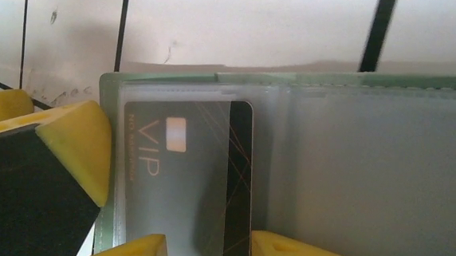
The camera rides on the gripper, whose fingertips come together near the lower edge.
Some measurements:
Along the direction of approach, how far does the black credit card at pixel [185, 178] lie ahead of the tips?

1 in.

